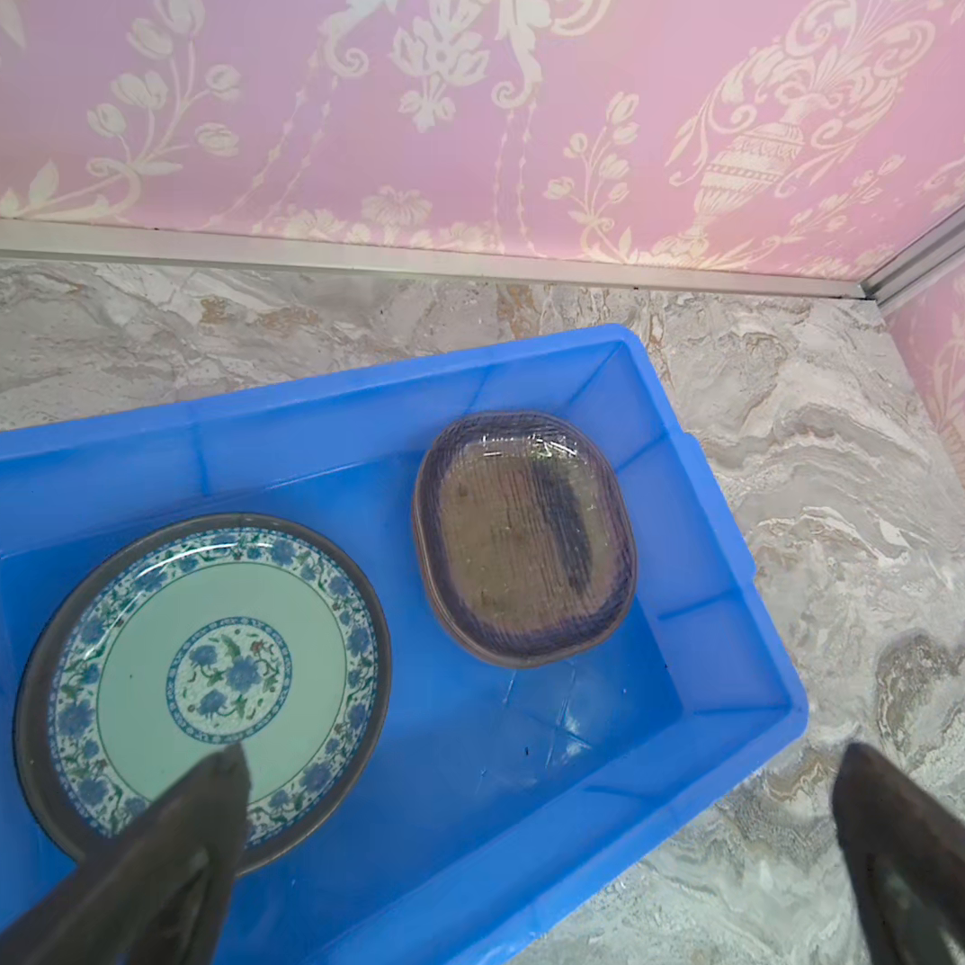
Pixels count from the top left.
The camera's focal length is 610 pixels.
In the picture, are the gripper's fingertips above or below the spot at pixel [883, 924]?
above
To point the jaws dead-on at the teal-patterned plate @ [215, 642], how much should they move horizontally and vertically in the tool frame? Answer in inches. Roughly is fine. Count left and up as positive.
6, -5
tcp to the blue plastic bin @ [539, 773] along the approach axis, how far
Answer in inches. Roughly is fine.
7
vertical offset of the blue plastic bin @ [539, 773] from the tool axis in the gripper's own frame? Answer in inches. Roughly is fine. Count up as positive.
-9
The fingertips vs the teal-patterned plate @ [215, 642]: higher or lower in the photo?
lower
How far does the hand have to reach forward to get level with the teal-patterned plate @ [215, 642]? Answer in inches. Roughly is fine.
6
